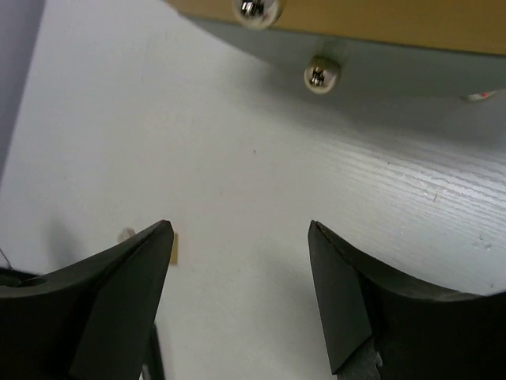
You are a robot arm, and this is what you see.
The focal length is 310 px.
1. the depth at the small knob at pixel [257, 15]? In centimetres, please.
12.7 centimetres
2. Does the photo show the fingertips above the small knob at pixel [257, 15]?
no
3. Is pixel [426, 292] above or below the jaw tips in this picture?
below
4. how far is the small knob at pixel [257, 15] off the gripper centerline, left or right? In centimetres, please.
right by 0.8 centimetres
